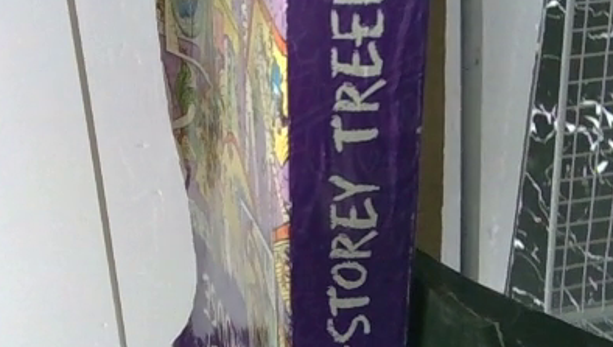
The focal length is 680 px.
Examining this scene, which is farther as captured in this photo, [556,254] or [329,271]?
[556,254]

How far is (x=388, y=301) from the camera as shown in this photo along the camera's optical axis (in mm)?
91

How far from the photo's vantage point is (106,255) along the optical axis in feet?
1.67

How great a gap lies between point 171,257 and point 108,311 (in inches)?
2.80

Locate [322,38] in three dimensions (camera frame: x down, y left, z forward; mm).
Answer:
(-15, -2, 77)

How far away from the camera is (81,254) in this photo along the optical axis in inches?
19.81

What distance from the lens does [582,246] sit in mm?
499

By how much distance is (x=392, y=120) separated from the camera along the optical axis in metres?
0.08

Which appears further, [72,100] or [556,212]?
[556,212]

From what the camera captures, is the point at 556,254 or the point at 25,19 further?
the point at 556,254

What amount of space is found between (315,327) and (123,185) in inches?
16.71

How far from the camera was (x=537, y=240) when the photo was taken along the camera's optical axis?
1.802 feet

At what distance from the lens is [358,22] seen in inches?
3.04

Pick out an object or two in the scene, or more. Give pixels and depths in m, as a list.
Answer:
- purple book (358,98): 0.080 m

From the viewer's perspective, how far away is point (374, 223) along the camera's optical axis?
0.09m

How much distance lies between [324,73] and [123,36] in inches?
16.12

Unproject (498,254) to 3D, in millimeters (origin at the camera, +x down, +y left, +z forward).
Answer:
(69, -160, 607)
